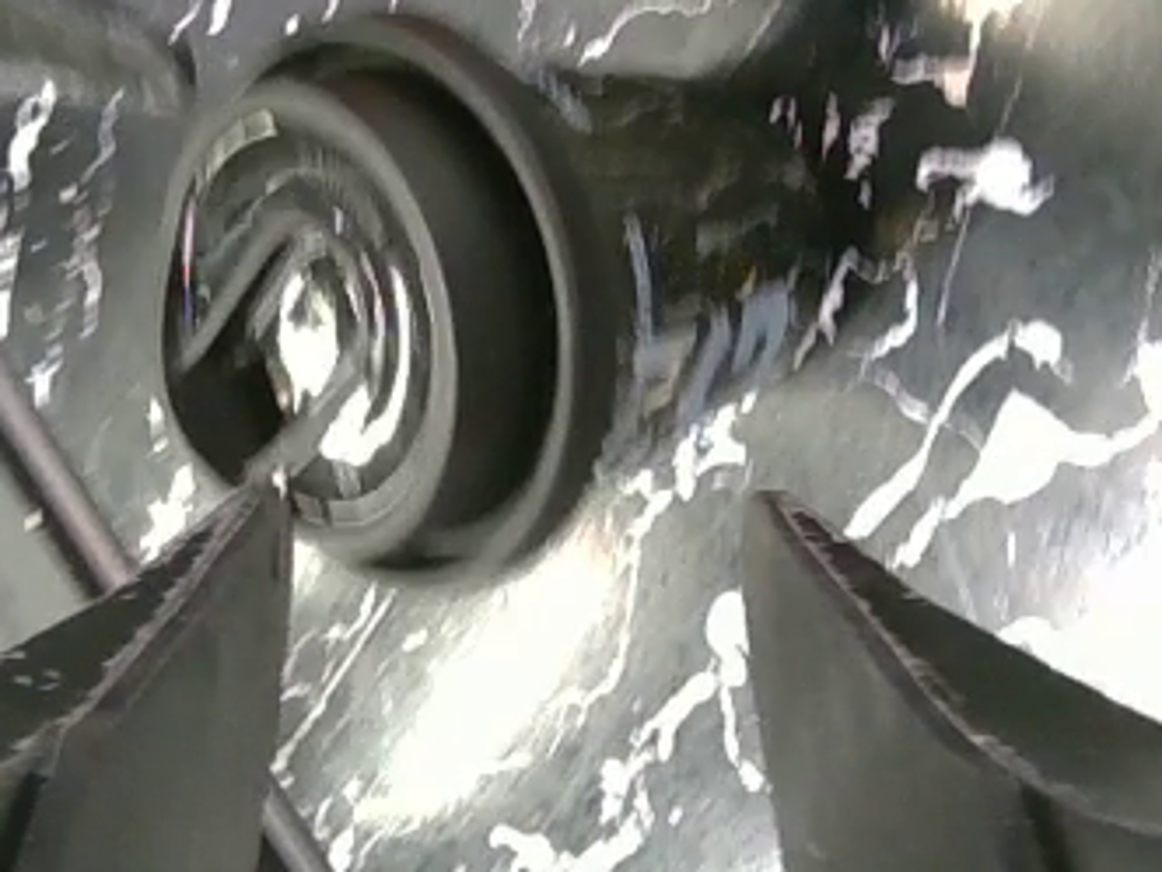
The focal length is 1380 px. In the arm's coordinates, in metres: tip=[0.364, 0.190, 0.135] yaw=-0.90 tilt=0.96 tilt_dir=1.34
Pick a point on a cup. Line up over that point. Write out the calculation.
Cup: at (449, 306)
Going straight down, the gripper lands at: (993, 350)
Gap right in the picture ≈ -0.029 m
Gap up in the picture ≈ 0.018 m
Picture right, in the arm's axes = (cos(yaw), sin(yaw)) = (cos(-0.90), sin(-0.90)) = (0.622, -0.783)
Picture up, in the arm's axes = (-sin(yaw), cos(yaw)) = (0.783, 0.622)
Move = gap right × picture right + gap up × picture up = -0.029 × (0.622, -0.783) + 0.018 × (0.783, 0.622) = (-0.004, 0.034) m
Goal = tip + move = (0.364, 0.190) + (-0.004, 0.034) = (0.360, 0.224) m
Distance to move = √((-0.004)² + 0.034²) = 0.034 m
Lined up before moving (within 0.02 m)? 0.034 ≥ 0.02, so no
